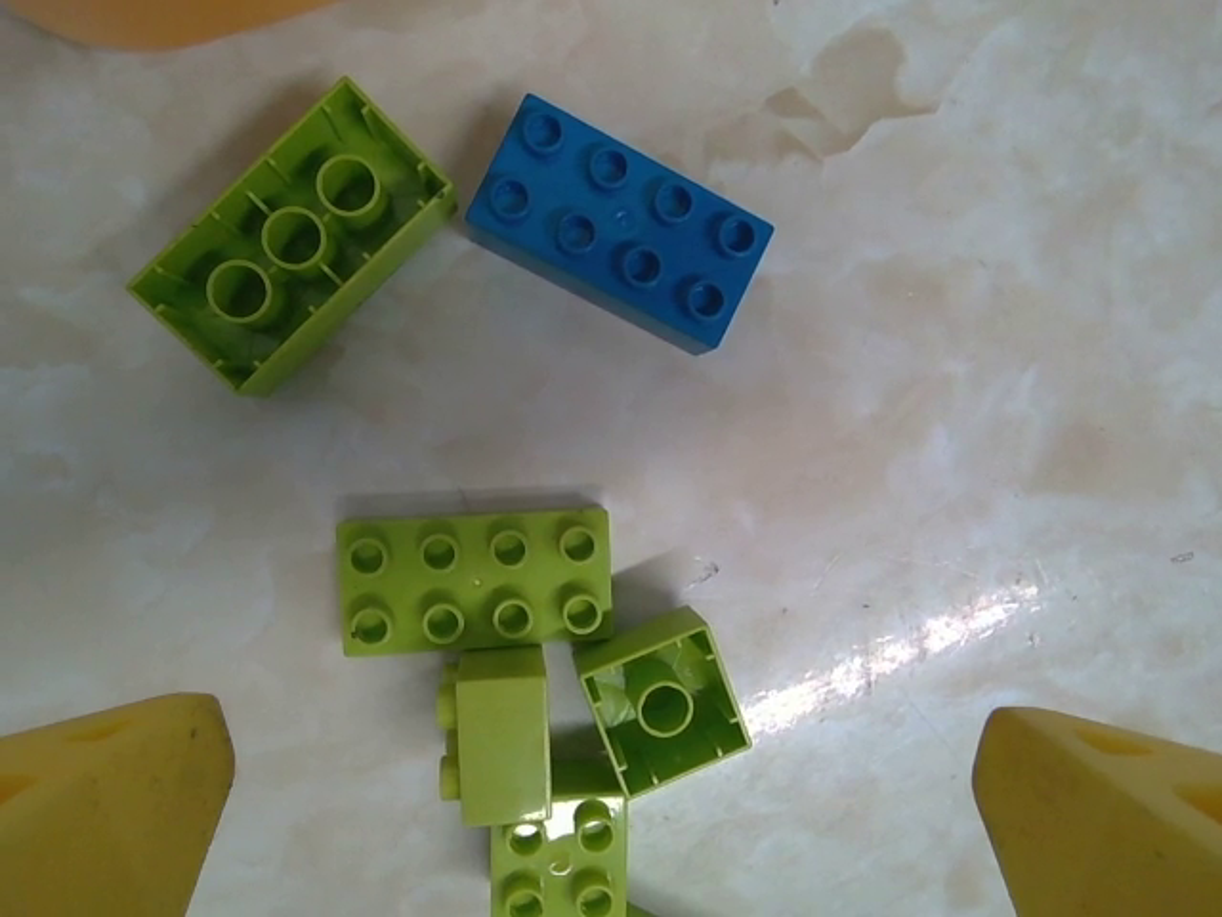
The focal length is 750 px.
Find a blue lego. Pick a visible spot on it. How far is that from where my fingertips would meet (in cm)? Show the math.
Where the fingertips would meet: pixel (604, 739), depth: about 9.4 cm
Blue lego: pixel (608, 224), depth: about 16.6 cm
Forward = object depth - fingertip depth = 16.6 - 9.4 = 7.2 cm
Right of the fingertips: about 0.1 cm
Down from the fingertips: about -8.7 cm
Distance = sqrt(forward^2 + right^2 + down^2) = sqrt(7.2^2 + 0.1^2 + (-8.7)^2) = 11.3 cm
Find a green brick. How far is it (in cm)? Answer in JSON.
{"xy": [325, 218], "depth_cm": 16.0}
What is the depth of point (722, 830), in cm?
19.6
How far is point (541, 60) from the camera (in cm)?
18.2
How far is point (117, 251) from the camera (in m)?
0.172
